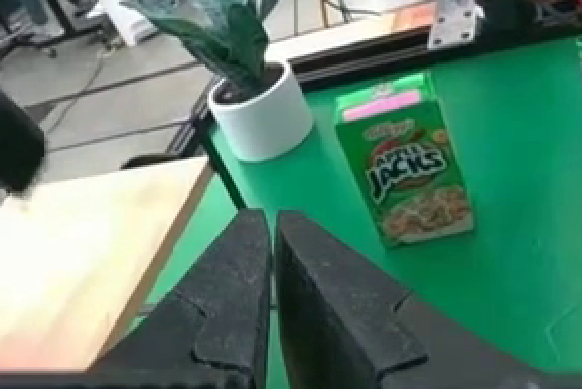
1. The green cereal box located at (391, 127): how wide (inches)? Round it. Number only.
3
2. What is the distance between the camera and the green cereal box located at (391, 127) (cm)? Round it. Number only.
46
